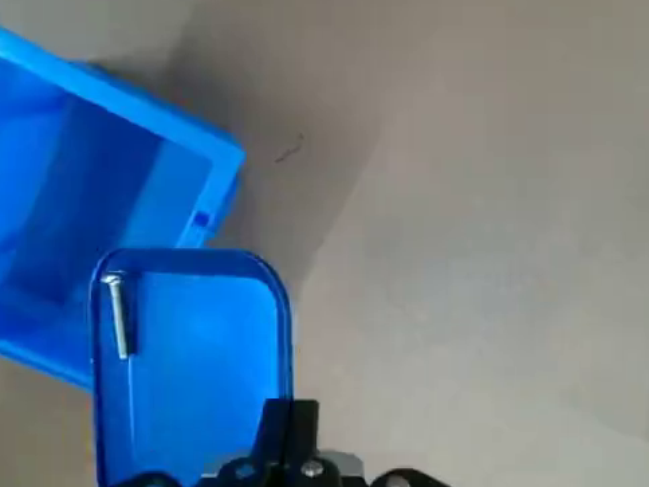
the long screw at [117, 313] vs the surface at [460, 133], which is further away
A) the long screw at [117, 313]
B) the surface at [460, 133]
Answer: B)
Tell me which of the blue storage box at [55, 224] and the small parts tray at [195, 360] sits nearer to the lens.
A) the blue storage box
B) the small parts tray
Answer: B)
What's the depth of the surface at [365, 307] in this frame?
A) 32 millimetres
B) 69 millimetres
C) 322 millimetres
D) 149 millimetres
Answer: C)
